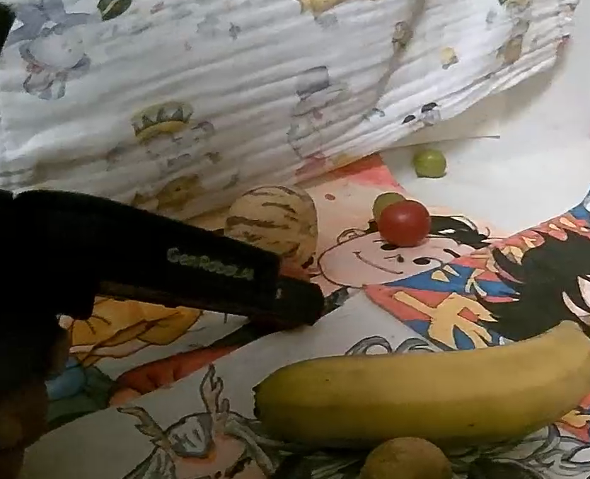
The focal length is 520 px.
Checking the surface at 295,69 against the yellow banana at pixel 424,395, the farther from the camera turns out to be the surface at 295,69.
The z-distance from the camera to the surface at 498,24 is 39.0 centimeters.
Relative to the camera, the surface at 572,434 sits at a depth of 16.3 centimeters.
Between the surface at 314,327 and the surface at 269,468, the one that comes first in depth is the surface at 269,468.
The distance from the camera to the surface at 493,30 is 39.0 centimeters.
